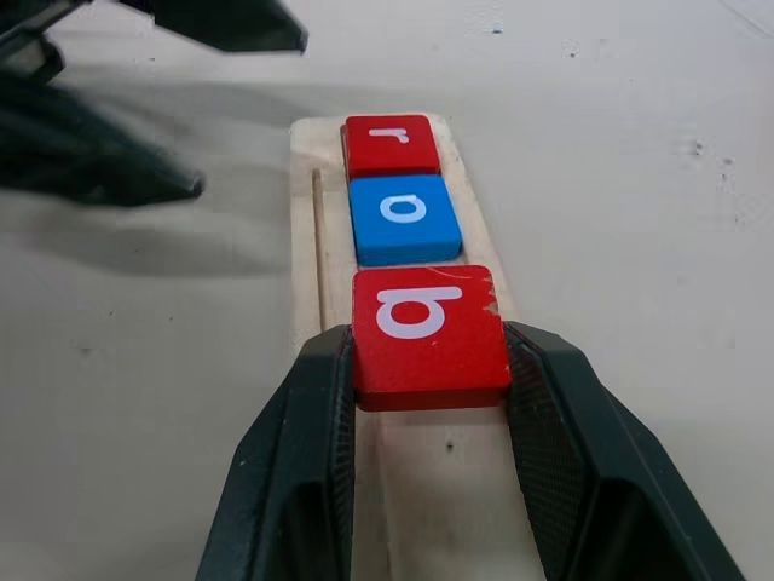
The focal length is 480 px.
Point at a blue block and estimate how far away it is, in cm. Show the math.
Location: (404, 220)
Edges: (353, 223), (454, 215)
Size in pixels = √((454 − 353)² + (223 − 215)²) = 101 px
Physical size ≈ 3.1 cm
Distance = focal length × physical size / size in pixels = 480 × 3.1 / 101 = 14.7 cm
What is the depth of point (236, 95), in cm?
19.9
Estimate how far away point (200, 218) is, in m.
0.155
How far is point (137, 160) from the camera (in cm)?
10.2
